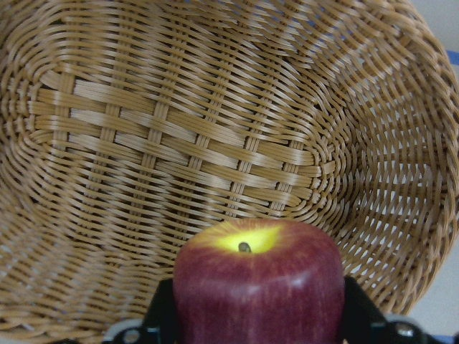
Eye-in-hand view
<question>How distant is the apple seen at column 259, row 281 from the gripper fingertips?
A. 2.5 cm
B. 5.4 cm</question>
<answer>B</answer>
